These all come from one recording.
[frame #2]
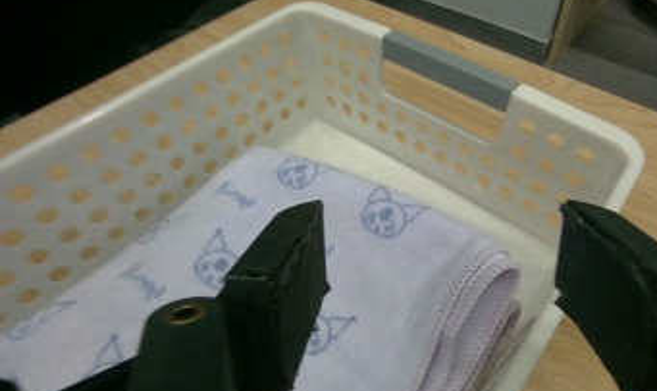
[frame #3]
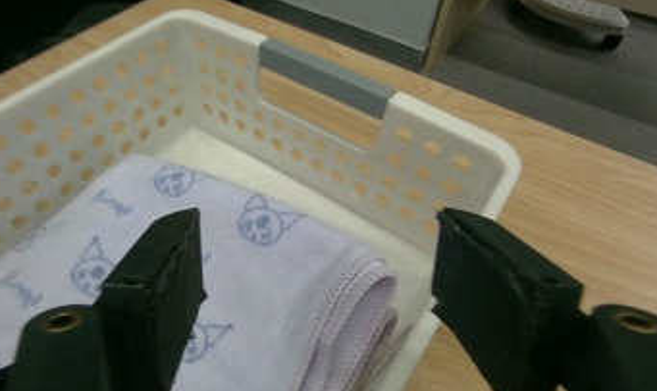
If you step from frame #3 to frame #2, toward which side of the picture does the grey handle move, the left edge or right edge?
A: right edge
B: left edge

A

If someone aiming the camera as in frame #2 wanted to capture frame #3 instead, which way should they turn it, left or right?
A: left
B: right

B

